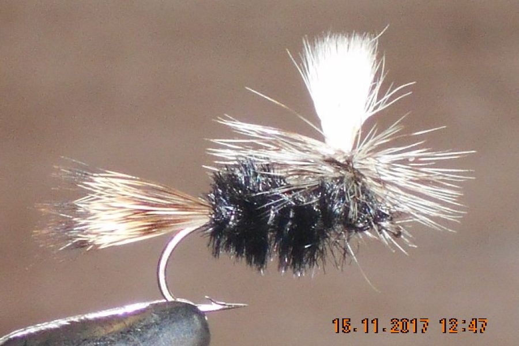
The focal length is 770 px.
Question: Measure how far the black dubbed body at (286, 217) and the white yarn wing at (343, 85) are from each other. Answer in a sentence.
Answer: The black dubbed body at (286, 217) and the white yarn wing at (343, 85) are 0.7 cm apart.

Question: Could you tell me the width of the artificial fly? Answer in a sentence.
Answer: To grasp the artificial fly, the gripper must open about 1.1 cm.

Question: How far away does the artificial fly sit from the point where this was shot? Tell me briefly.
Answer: The artificial fly sits 3.4 cm from the camera.

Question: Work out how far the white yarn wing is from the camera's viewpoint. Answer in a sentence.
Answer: From the look of it, the white yarn wing is 3.5 cm from the camera.

